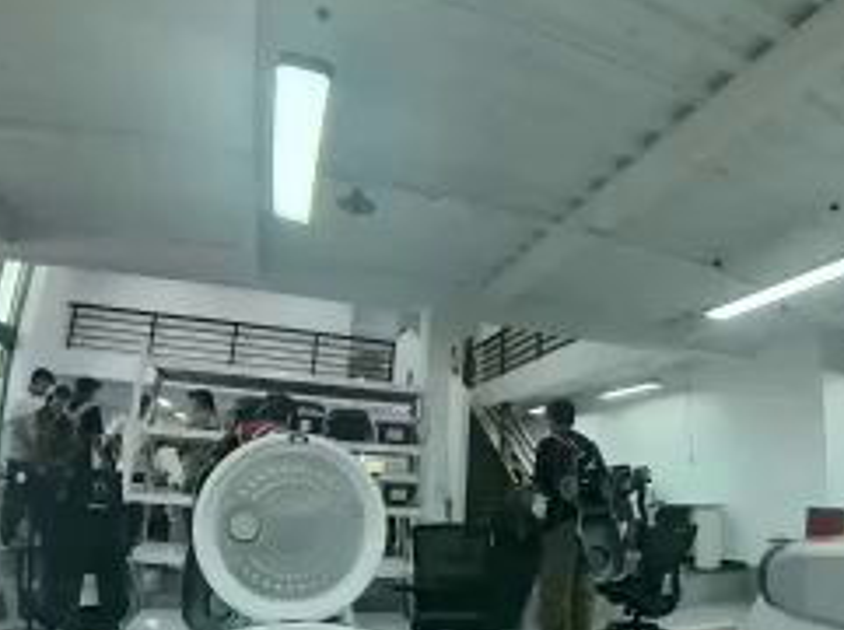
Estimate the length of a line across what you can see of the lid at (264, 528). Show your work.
Physical size ≈ 27.0 cm
Endpoints: (194, 528), (383, 528)
Apparent size = 383 - 194 = 189 px
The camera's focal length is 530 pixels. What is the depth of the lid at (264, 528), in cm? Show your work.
Depth = focal length × physical size / apparent size = 530 × 27.0 / 189 = 75.7 cm
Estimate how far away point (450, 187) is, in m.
3.004
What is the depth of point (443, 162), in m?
2.763
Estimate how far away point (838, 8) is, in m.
1.488
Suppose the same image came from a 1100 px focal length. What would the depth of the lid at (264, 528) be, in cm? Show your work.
Depth = focal length × physical size / apparent size = 1100 × 27.0 / 189 = 157.1 cm
